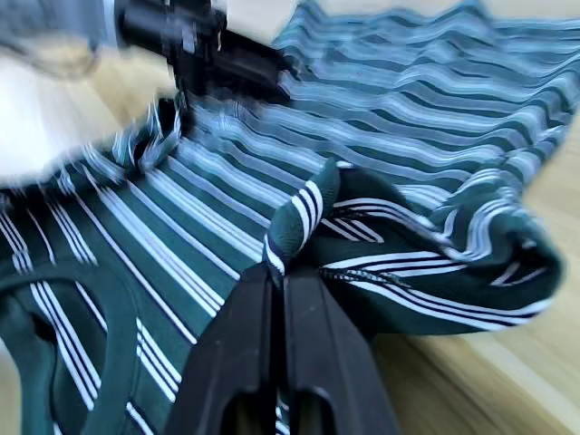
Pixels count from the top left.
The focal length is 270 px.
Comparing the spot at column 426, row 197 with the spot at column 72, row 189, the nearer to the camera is the spot at column 426, row 197.
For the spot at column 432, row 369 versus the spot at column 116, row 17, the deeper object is the spot at column 116, row 17.
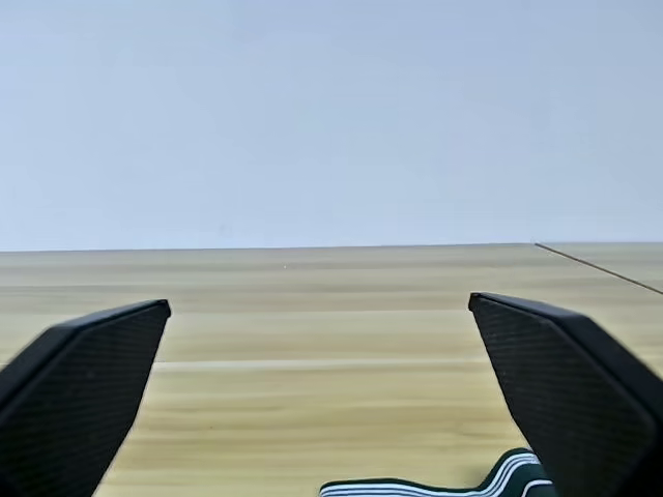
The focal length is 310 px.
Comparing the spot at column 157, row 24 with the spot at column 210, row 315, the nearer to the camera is the spot at column 210, row 315.
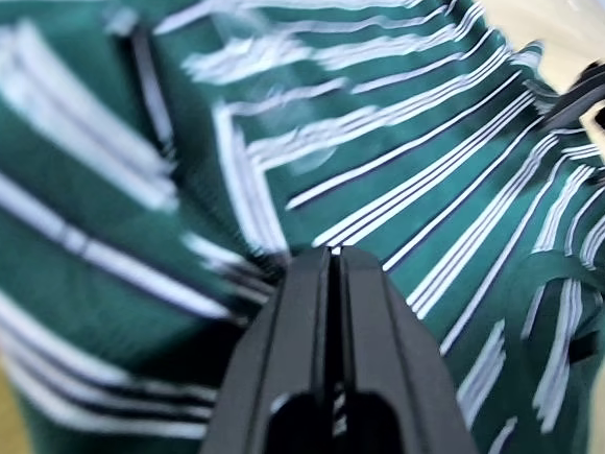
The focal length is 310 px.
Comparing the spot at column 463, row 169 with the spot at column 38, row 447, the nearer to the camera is the spot at column 38, row 447.
